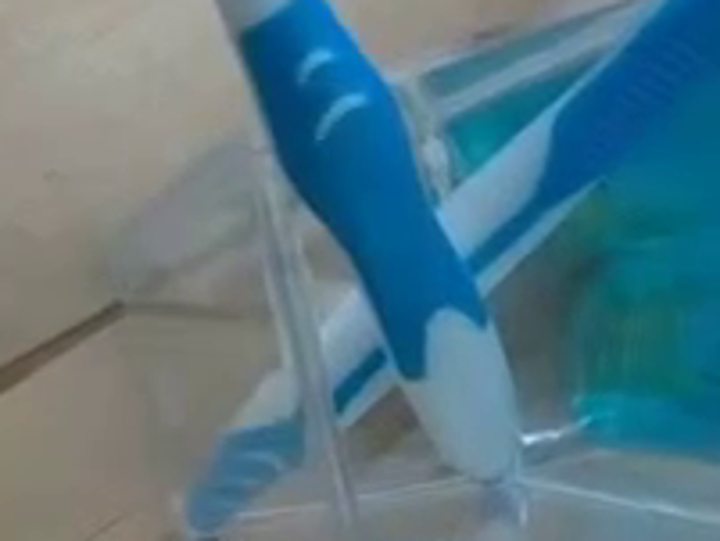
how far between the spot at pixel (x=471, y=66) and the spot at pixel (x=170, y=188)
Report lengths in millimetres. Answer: approx. 55 millimetres
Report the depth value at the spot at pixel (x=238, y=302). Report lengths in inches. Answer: approx. 7.2 inches
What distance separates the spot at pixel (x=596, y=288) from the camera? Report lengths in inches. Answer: approx. 7.6 inches
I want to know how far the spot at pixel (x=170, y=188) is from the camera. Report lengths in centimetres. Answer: approx. 18.0 centimetres
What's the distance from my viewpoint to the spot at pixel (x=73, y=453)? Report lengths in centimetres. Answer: approx. 17.1 centimetres
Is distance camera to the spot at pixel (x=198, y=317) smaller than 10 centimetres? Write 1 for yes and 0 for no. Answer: 0
